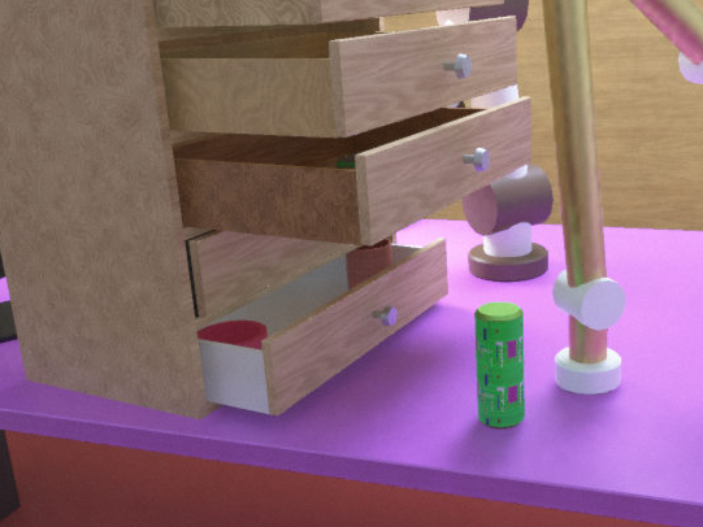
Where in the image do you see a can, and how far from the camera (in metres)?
[499, 364], 0.946 metres

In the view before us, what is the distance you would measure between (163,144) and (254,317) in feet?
1.384

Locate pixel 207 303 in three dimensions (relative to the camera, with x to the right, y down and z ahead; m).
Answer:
(-0.162, 0.045, 1.031)

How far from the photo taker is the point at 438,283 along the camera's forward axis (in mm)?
1334

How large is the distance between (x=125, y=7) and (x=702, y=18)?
61.6 cm

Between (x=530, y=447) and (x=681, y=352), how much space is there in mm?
320

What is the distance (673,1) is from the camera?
0.937m

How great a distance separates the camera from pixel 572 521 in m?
2.041

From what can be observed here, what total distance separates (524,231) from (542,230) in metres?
0.289

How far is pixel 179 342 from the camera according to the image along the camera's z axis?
103.9 cm

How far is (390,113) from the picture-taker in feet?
3.043

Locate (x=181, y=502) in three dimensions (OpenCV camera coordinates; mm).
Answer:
(-423, 600, 2280)

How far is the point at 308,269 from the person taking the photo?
47.83 inches

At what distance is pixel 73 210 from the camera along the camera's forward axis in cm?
106.8

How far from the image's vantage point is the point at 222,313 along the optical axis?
107.4 cm
